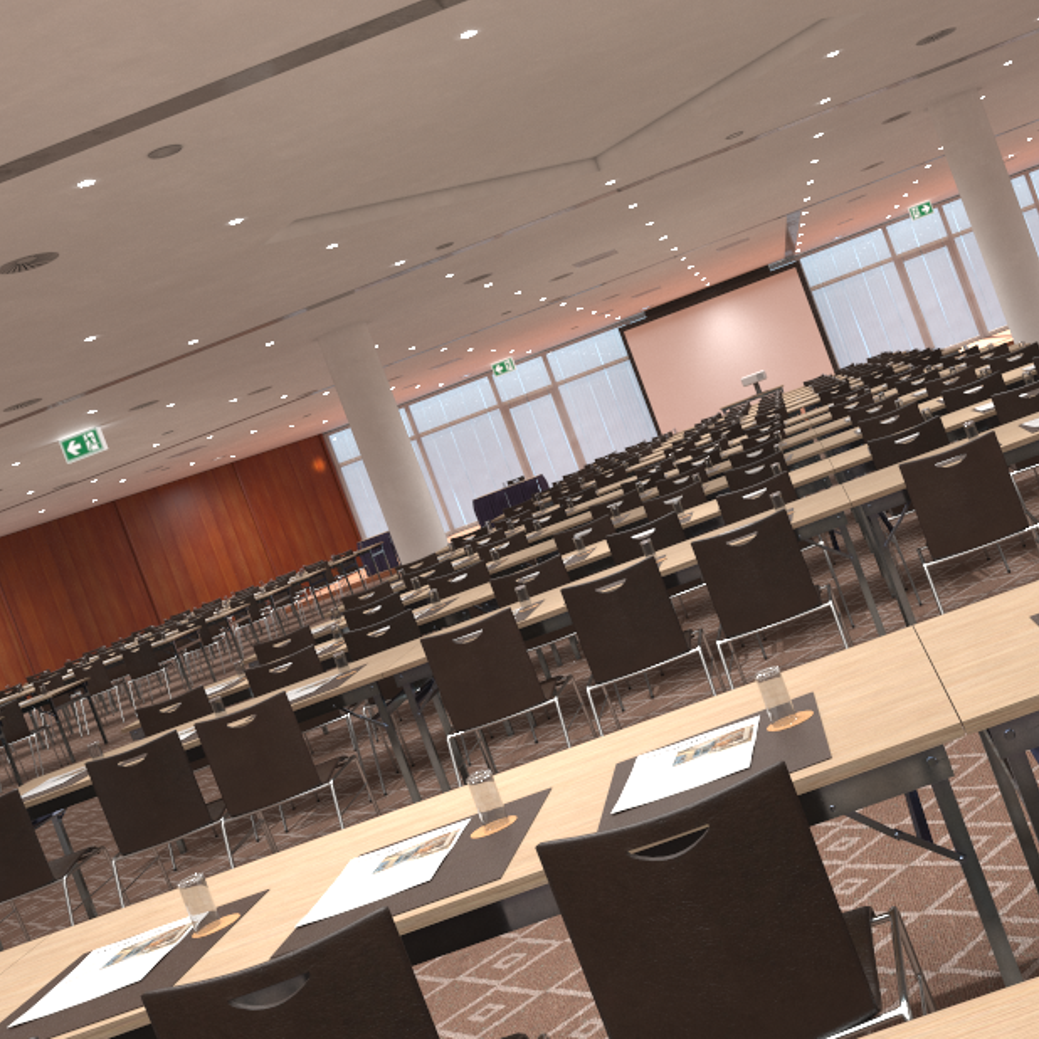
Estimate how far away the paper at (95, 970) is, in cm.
312.5
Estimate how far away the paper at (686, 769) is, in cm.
303.8
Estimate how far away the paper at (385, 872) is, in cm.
307.3
